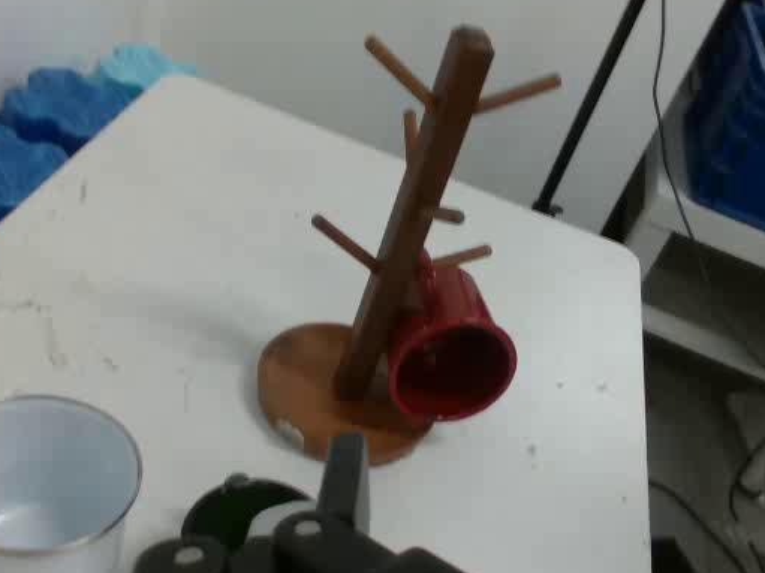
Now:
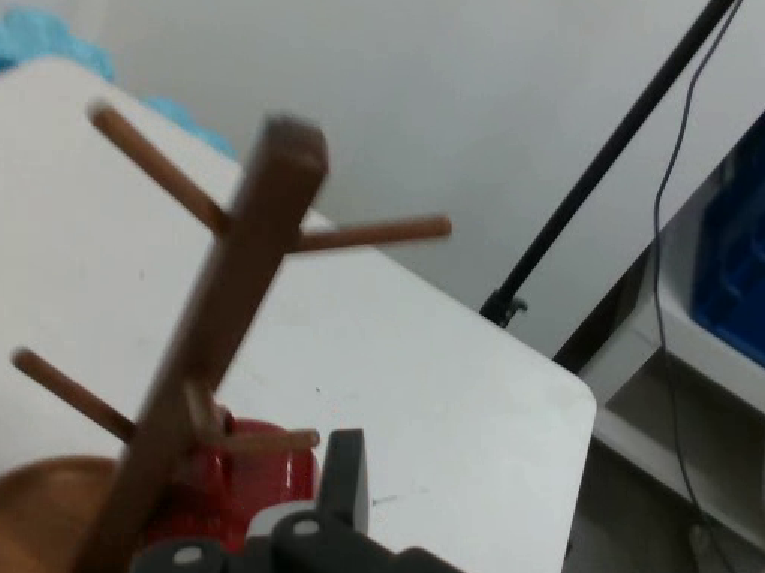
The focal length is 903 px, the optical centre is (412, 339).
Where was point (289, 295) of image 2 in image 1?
[394, 216]
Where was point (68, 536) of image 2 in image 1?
[324, 369]
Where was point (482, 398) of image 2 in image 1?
[553, 267]
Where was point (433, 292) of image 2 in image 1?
[494, 200]
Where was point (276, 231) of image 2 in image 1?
[472, 100]
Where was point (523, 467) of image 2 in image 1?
[596, 308]
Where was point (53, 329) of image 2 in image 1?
[254, 257]
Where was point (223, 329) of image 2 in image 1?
[442, 173]
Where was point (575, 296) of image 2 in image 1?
[593, 202]
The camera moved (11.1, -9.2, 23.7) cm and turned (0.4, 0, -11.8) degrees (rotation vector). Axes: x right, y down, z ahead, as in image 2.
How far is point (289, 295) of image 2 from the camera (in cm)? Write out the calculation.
Match in image 1: (394, 216)
Lens distortion: small
Without the rotation = (394, 216) rotated by (-0.4, 0, 11.8) degrees = (419, 221)
Disparity in x = 419 - 289 = 130 px
Pixels from centre = 419 - 412 = 7 px
Depth = (focal length * move right - pixels from centre * move ahead) / disparity = (903 * 11.1 - 7 * 23.7) / 130 = (10023.3 - 165.9) / 130 = 9857.4 / 130 = 75.8 cm
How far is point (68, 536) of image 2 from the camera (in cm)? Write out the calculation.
Match in image 1: (324, 369)
Lens distortion: small
Without the rotation = (324, 369) rotated by (-0.4, 0, 11.8) degrees = (319, 357)
Disparity in x = 319 - 68 = 251 px
Pixels from centre = 319 - 412 = -93 px
Depth = (focal length * move right - pixels from centre * move ahead) / disparity = (903 * 11.1 - (-93) * 23.7) / 251 = (10023.3 - (-2204.1)) / 251 = 12227.4 / 251 = 48.7 cm
